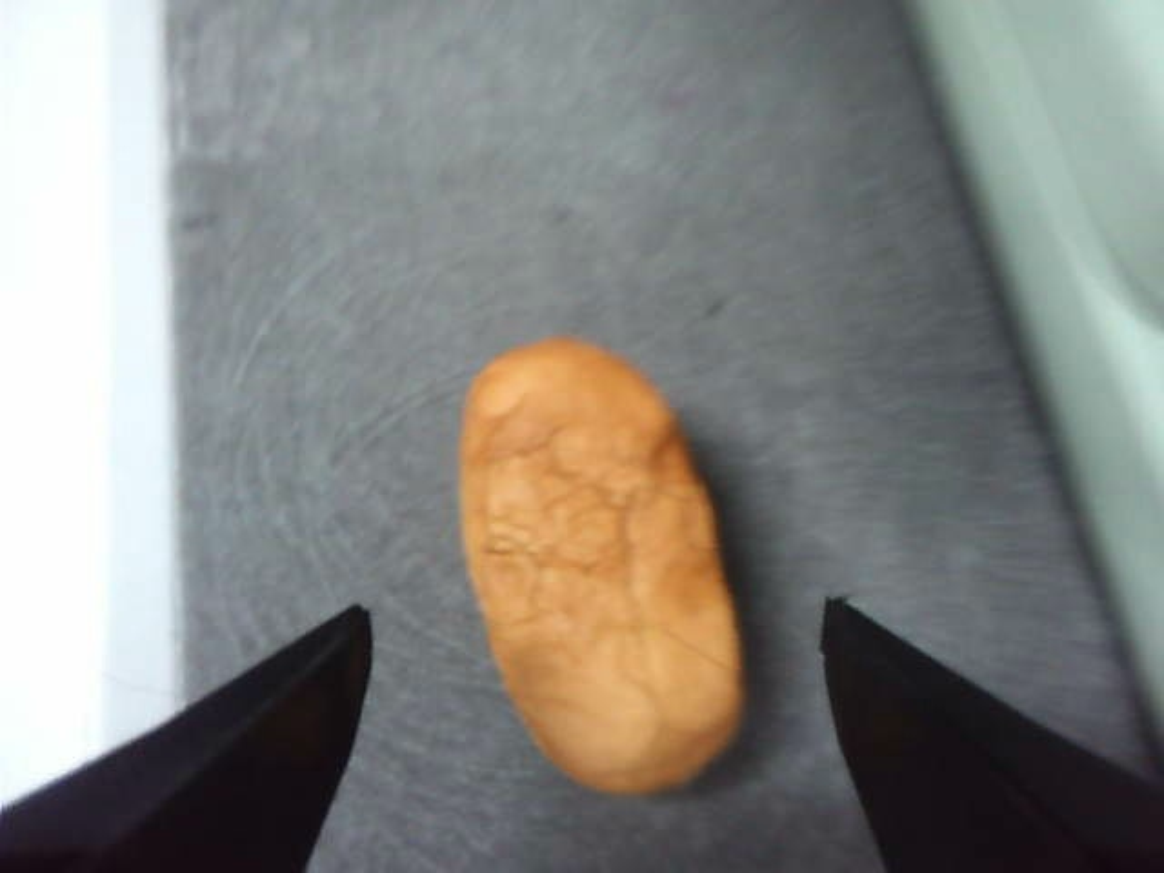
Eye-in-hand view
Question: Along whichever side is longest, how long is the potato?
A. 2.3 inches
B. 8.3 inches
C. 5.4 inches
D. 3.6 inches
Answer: D. 3.6 inches

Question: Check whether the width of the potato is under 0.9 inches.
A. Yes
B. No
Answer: B. No

